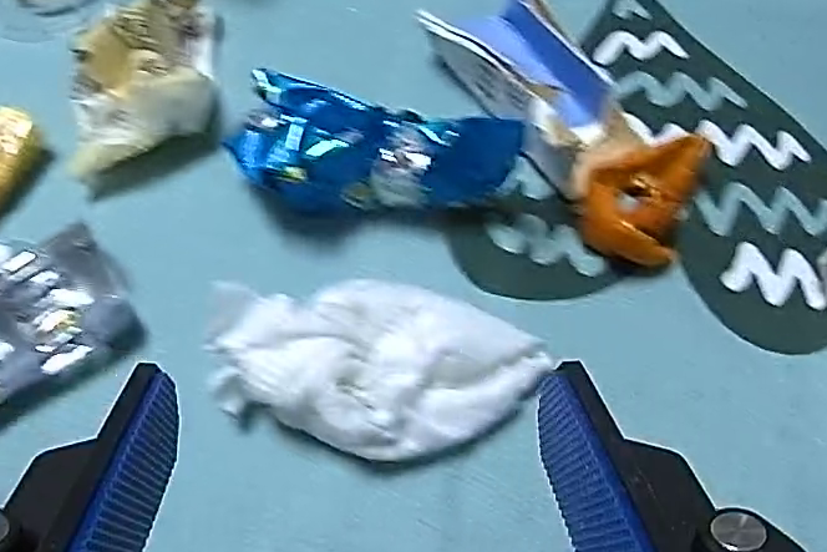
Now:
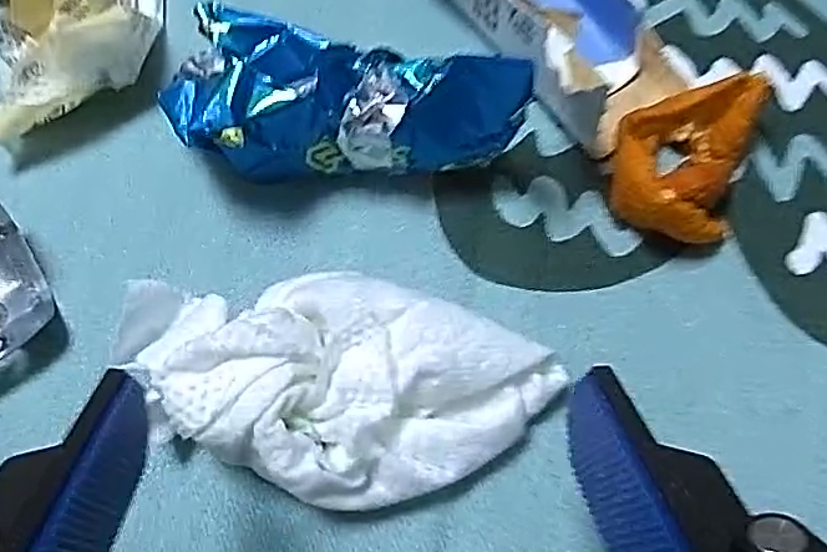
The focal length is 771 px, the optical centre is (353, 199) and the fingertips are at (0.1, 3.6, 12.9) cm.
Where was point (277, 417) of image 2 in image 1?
[332, 382]
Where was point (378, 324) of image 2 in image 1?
[408, 316]
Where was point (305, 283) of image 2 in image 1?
[351, 286]
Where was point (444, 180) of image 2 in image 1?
[451, 214]
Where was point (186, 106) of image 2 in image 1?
[251, 150]
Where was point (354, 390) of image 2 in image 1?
[391, 365]
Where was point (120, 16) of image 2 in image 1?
[189, 77]
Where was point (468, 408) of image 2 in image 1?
[475, 381]
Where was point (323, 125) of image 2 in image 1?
[361, 168]
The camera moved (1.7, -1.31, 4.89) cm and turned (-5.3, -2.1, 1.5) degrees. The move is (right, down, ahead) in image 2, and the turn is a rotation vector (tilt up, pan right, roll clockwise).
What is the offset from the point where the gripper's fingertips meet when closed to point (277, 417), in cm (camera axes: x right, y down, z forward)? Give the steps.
Match in image 1: (332, 382)
Lens distortion: small
With the camera's turn undone = (332, 382) rotated by (5.3, 2.1, -1.5) degrees = (364, 308)
Shift in y = 308 - 417 = -109 px
Pixels from centre = 308 - 199 = 109 px
Depth = (focal length · move down - pixels from centre · move ahead) / shift = (771 · (-1.31) - 109 · 4.89) / (-109) = (-1010.01 - 533.01) / (-109) = -1543.02 / (-109) = 14.2 cm
Right of the camera = (x - centre x) · depth / focal length = (277 - 353) · 14.2 / 771 = -1.4 cm
Down from the camera = (y - centre y) · depth / focal length = (417 - 199) · 14.2 / 771 = 4.0 cm
From the fingertips = (right, down, depth) - fingertips = (-1.4, 4.0, 14.2) - (0.1, 3.6, 12.9) = (-1.5, 0.4, 1.3) cm
Would closing now pinch that exact spot? maybe
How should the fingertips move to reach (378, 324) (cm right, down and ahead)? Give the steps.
Match in image 1: (408, 316)
Lens distortion: small
With the camera's turn undone = (408, 316) rotated by (5.3, 2.1, -1.5) degrees = (438, 242)
Shift in y = 242 - 324 = -82 px
Pixels from centre = 242 - 199 = 43 px
Depth = (focal length · move down - pixels from centre · move ahead) / shift = (771 · (-1.31) - 43 · 4.89) / (-82) = (-1010.01 - 210.27) / (-82) = -1220.28 / (-82) = 14.9 cm
Right of the camera = (x - centre x) · depth / focal length = (378 - 353) · 14.9 / 771 = 0.5 cm
Down from the camera = (y - centre y) · depth / focal length = (324 - 199) · 14.9 / 771 = 2.4 cm
From the fingertips = (right, down, depth) - fingertips = (0.5, 2.4, 14.9) - (0.1, 3.6, 12.9) = (0.4, -1.2, 2.0) cm
Would closing now pinch that exact spot? no
